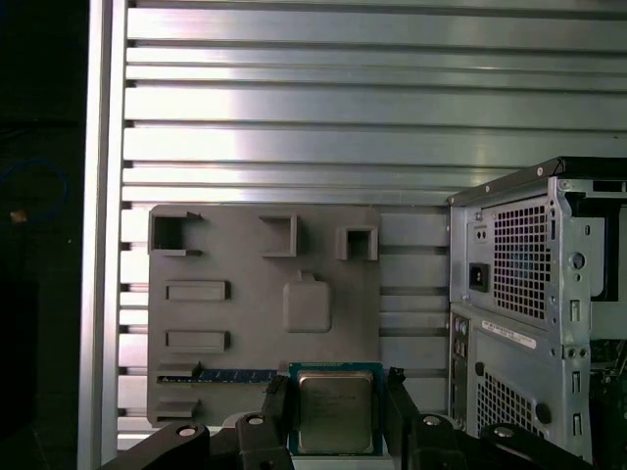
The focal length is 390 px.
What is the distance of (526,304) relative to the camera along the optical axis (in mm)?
267

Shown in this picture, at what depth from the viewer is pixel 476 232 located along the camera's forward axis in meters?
0.35

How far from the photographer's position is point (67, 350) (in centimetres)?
120.7

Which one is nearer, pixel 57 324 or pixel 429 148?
pixel 429 148

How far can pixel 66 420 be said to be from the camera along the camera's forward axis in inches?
47.38

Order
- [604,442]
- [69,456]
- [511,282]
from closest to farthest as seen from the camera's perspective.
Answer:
[604,442] → [511,282] → [69,456]

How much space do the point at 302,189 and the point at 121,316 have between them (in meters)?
0.21

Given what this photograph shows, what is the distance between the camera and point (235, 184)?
0.38 meters

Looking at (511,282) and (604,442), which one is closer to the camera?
(604,442)

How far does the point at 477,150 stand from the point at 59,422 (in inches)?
56.05

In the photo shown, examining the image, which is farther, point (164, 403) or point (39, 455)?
point (39, 455)

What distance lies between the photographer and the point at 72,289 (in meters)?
1.21

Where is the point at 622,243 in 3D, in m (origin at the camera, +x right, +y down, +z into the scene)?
(0.179, 0.002, 0.221)

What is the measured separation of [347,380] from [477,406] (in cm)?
20.9

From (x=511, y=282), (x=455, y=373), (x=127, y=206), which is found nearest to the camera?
(x=511, y=282)

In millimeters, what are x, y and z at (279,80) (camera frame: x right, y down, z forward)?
(-32, -158, 382)

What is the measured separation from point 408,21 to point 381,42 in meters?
0.04

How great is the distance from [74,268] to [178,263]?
105.4 centimetres

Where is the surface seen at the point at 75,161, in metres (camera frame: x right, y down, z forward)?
(-0.752, -0.253, 1.224)

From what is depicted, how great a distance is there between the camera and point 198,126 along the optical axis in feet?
1.25

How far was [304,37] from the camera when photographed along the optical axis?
1.254ft

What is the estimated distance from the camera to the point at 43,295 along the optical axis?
3.978 feet

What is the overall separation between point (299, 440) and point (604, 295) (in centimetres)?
18.1
